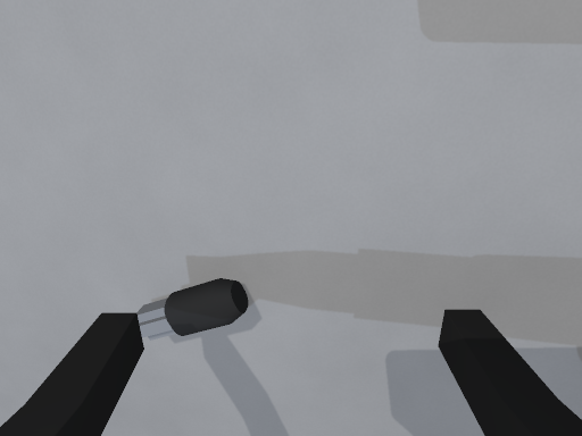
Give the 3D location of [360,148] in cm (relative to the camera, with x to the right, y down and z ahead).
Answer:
(2.0, -2.0, 10.7)

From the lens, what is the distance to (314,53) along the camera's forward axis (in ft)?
0.325

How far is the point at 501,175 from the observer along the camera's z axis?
0.338ft

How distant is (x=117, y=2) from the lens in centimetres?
10.3

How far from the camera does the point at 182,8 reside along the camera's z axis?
10.0 centimetres

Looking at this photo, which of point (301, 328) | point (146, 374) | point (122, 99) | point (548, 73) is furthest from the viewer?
point (146, 374)

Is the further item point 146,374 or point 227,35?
point 146,374

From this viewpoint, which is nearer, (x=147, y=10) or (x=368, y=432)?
(x=147, y=10)

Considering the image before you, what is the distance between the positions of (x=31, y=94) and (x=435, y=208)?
0.429 ft

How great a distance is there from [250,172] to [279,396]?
9.6 centimetres

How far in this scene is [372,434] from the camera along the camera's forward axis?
0.500 feet

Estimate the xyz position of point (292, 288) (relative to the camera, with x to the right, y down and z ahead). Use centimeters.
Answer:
(0.1, 2.5, 13.1)

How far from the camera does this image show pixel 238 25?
0.326ft

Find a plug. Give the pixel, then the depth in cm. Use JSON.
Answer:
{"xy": [193, 309], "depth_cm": 12.4}

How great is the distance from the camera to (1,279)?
0.154 m

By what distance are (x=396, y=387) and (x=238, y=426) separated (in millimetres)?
74

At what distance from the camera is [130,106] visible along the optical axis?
0.114 metres
